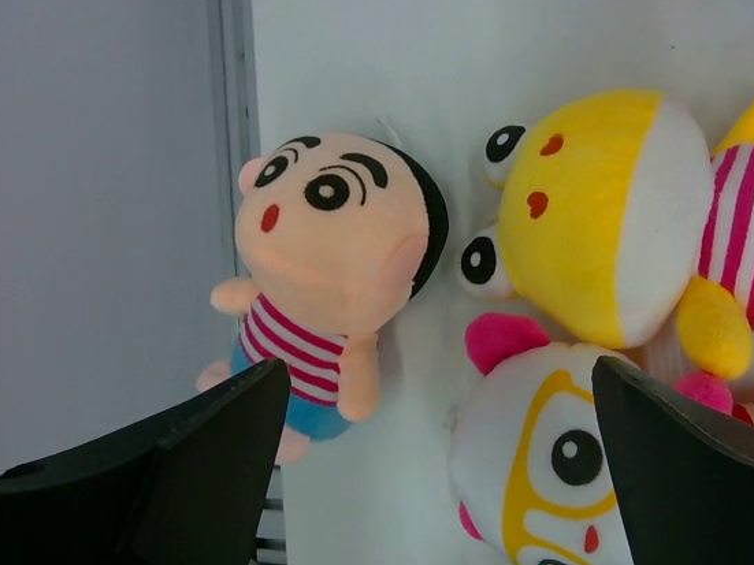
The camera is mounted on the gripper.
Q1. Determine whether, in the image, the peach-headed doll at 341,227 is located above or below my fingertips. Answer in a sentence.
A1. The peach-headed doll at 341,227 appears above the fingertips in the image.

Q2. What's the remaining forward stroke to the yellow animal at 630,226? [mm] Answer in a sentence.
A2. Measured along the approach axis, the fingertips are short of the yellow animal at 630,226 by 76 mm.

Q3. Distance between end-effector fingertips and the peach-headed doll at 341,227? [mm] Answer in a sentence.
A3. The gap between the jaw tips and the peach-headed doll at 341,227 is about 121 mm.

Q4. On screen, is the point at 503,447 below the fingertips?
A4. Yes.

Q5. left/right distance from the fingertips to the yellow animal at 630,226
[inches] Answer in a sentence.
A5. To be in line with the yellow animal at 630,226, the fingertips should slide 2.9 in to the right.

